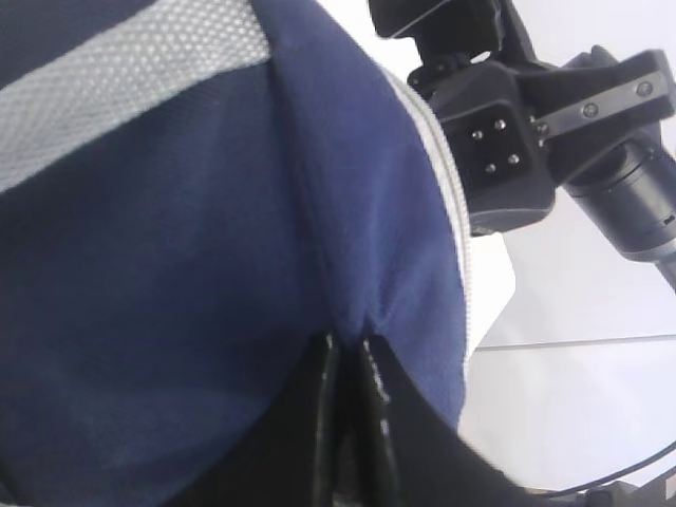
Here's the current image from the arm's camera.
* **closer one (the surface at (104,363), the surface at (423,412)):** the surface at (423,412)
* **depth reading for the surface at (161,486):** 11.9 centimetres
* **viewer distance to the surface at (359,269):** 11.4 centimetres
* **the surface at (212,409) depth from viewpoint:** 12.2 centimetres
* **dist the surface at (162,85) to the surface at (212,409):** 7.3 centimetres
